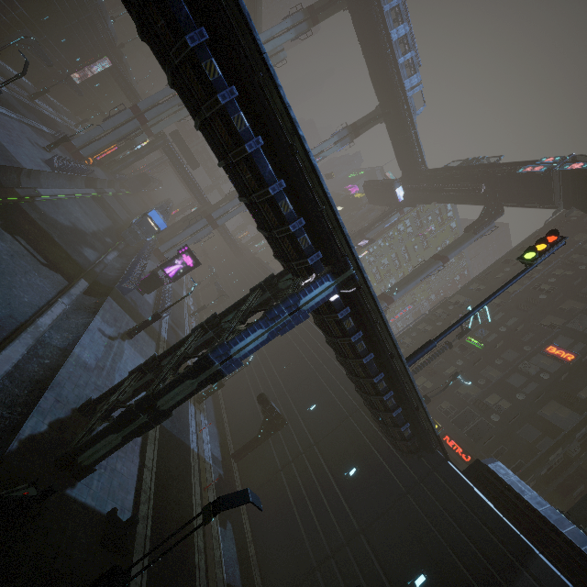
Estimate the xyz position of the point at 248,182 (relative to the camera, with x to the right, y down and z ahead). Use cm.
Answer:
(-144, -353, 929)

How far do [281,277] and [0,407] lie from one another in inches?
430

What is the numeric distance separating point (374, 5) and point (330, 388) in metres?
46.4

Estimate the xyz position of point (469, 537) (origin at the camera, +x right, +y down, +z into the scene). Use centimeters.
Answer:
(796, 1103, 1330)

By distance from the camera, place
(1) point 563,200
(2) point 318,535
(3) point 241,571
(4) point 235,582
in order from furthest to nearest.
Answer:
(1) point 563,200 → (2) point 318,535 → (3) point 241,571 → (4) point 235,582

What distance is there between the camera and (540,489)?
24500 mm

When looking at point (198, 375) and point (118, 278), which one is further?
point (118, 278)

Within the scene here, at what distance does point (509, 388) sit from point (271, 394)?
21751 millimetres

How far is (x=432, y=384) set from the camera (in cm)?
3078

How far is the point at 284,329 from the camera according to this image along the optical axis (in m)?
10.8

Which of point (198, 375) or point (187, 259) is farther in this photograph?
point (187, 259)

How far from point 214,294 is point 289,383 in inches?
1277

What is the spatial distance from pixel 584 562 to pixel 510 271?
111 feet

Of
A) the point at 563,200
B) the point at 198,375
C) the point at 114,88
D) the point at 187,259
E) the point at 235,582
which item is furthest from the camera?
the point at 114,88

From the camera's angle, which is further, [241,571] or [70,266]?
[70,266]

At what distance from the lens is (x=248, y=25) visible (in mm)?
7188

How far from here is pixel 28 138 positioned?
87.4 feet

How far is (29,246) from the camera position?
715 inches

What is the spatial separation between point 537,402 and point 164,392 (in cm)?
3088

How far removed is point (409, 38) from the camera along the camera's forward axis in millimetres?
39438

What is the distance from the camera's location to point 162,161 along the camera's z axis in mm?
79938

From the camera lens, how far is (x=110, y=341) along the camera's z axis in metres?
17.4

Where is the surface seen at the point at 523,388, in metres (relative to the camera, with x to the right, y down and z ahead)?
(20.52, 8.48, 26.22)
